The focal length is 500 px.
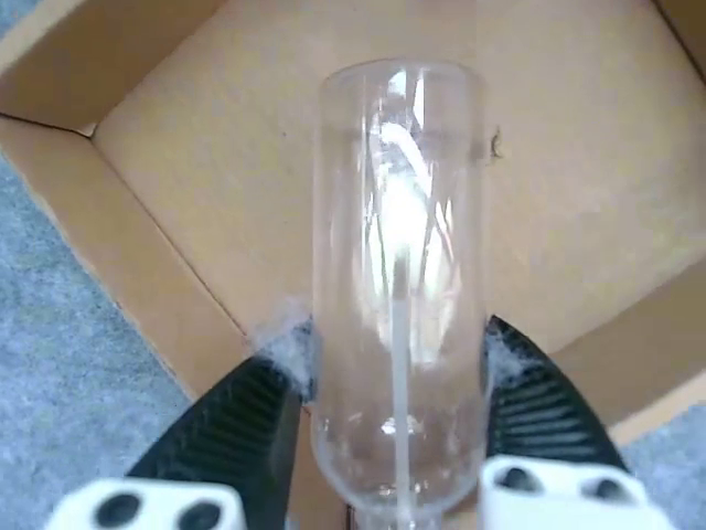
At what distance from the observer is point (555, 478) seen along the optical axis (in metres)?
0.076

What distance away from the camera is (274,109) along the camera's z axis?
0.140m

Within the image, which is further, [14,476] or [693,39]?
[14,476]

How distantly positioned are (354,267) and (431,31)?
67 millimetres

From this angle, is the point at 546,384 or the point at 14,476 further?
the point at 14,476

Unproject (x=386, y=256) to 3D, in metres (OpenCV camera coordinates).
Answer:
(0.008, -0.002, 0.114)

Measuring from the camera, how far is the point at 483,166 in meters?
0.137

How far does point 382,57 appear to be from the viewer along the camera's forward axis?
0.441 ft

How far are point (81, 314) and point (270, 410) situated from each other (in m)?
0.092

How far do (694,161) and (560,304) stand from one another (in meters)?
0.050

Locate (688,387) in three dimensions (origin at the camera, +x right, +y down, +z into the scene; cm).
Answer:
(7.1, 2.6, 10.5)

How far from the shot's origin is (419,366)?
11.2 centimetres

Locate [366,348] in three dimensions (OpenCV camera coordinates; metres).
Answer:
(0.003, 0.019, 0.114)

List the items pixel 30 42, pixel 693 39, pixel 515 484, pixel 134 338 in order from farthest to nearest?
pixel 134 338, pixel 693 39, pixel 30 42, pixel 515 484

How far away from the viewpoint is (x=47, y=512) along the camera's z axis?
0.176 m

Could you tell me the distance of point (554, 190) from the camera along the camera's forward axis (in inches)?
5.39

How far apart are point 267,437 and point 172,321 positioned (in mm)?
46

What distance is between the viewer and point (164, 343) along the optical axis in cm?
11.8

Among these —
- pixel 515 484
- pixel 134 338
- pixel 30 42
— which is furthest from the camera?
pixel 134 338

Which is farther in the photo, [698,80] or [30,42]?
[698,80]

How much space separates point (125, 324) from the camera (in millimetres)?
159

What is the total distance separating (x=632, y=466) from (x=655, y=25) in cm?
12.5

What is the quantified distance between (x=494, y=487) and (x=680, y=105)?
112 millimetres
